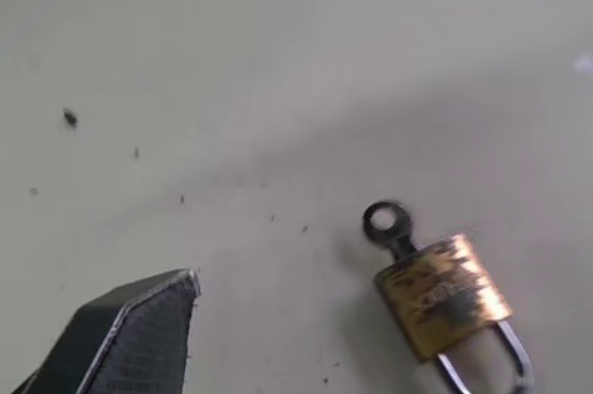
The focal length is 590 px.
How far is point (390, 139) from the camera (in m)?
0.150
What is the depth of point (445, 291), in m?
0.127
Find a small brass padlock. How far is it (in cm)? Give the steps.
Location: (436, 288)
Opposite edges: (402, 331), (489, 278)
Span in the image = √((489 − 402)² + (331 − 278)²) = 102 px
Actual span ≈ 2.2 cm
Distance = focal length × actual span ÷ span in the image = 590 × 2.2 ÷ 102 = 12.7 cm
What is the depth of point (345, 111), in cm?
15.4
